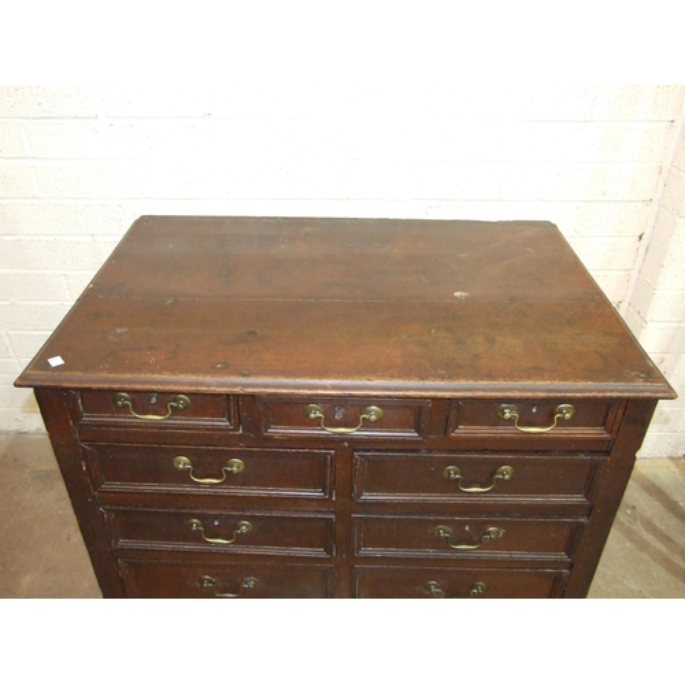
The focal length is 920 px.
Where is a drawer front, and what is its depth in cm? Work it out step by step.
Position in the image: (214, 469)
Edge pixels: (91, 463), (332, 474)
Size in the image = √((332 − 91)² + (474 − 463)²) = 241 px
True size ≈ 40.2 cm
Depth = focal length × true size / size in the image = 920 × 40.2 / 241 = 153.5 cm
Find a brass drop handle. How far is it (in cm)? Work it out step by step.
Position in the image: (341, 430)
Edge pixels: (304, 414), (380, 418)
Size in the image = √((380 − 304)² + (418 − 414)²) = 76 px
True size ≈ 11.9 cm
Depth = focal length × true size / size in the image = 920 × 11.9 / 76 = 144.1 cm
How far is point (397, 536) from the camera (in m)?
1.597
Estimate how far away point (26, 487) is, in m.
2.127
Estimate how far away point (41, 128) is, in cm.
183.5
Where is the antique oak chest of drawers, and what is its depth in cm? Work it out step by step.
Position in the image: (345, 408)
Edge pixels: (17, 381), (669, 397)
Size in the image = √((669 − 17)² + (397 − 381)²) = 652 px
True size ≈ 109.3 cm
Depth = focal length × true size / size in the image = 920 × 109.3 / 652 = 154.2 cm
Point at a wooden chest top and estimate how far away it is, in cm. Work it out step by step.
Position in the image: (345, 310)
Edge pixels: (71, 310), (625, 326)
Size in the image = √((625 − 71)² + (326 − 310)²) = 554 px
True size ≈ 93.1 cm
Depth = focal length × true size / size in the image = 920 × 93.1 / 554 = 154.6 cm
